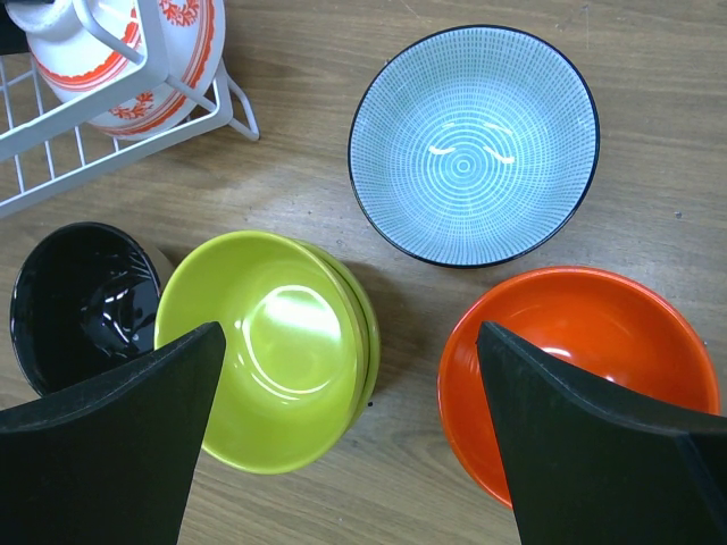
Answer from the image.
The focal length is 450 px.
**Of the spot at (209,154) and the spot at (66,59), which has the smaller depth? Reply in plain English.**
Between the spot at (209,154) and the spot at (66,59), the one that comes first in depth is the spot at (66,59).

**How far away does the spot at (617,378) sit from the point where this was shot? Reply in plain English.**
As far as I can tell, the spot at (617,378) is 21.2 cm from the camera.

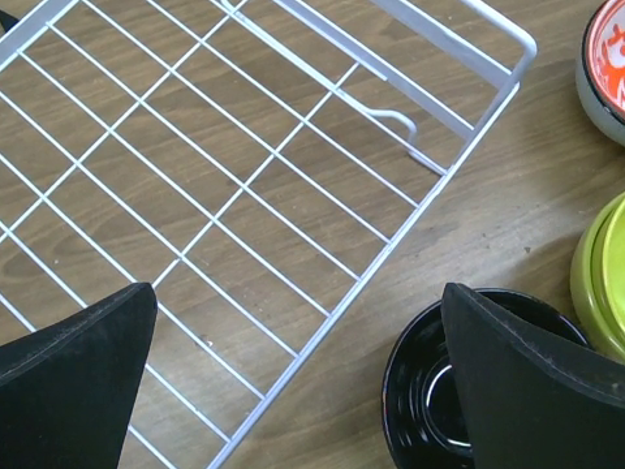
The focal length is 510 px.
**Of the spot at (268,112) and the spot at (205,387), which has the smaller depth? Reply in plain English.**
Between the spot at (268,112) and the spot at (205,387), the one that comes first in depth is the spot at (205,387).

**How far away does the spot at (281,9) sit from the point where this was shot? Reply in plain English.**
As far as I can tell, the spot at (281,9) is 37.6 cm from the camera.

